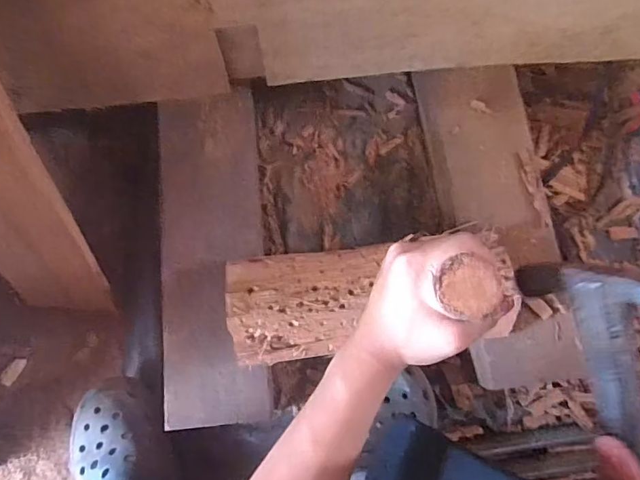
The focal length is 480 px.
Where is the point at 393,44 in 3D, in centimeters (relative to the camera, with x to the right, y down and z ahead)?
(8.5, -22.6, 55.1)

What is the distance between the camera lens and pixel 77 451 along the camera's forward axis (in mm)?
528

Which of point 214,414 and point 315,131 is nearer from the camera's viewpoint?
point 214,414

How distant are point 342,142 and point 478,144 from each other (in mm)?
179

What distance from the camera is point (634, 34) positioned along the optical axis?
588 mm

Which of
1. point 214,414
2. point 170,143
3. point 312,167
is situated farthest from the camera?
point 312,167

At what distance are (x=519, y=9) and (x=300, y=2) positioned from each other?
24.1cm

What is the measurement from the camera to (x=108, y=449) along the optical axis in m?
0.52

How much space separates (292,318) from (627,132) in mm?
560

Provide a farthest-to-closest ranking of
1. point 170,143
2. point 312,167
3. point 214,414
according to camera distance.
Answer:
1. point 312,167
2. point 170,143
3. point 214,414

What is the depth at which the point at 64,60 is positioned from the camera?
504 mm

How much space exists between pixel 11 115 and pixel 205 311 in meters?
0.28

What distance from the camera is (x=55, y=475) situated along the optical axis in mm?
600

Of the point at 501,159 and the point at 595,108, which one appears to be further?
the point at 595,108

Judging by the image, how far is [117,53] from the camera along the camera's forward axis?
1.669ft

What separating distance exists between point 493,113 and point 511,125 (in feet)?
0.09

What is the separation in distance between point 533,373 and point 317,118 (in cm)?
42.9

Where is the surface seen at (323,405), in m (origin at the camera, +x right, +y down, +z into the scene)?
(0.002, 0.108, 0.316)

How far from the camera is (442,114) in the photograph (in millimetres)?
604

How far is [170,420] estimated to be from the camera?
20.43 inches

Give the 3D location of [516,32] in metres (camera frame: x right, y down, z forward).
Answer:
(0.229, -0.242, 0.558)

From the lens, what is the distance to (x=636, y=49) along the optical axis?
62.3 cm

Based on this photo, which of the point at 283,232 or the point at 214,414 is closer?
the point at 214,414
